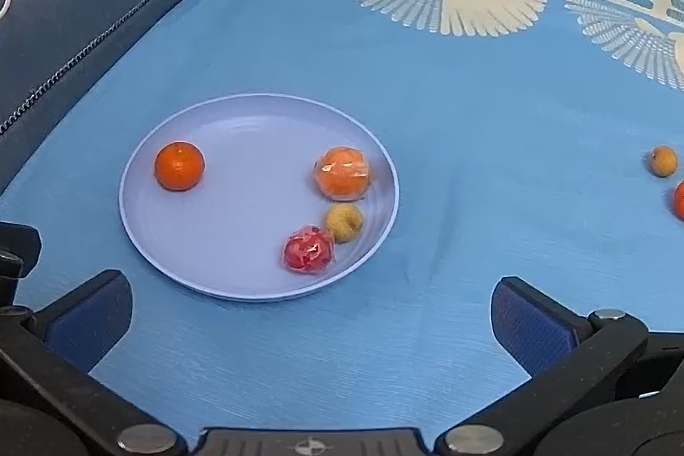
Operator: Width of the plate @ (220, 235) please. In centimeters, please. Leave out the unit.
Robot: 19.9
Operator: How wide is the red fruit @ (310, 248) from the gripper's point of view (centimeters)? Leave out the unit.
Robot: 3.2
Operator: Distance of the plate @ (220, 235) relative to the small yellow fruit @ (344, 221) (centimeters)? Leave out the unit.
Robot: 8.8
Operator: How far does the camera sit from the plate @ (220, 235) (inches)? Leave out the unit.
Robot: 15.1
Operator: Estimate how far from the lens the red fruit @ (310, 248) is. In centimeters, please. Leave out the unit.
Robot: 35.1
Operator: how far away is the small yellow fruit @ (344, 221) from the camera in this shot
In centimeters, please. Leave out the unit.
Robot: 37.4
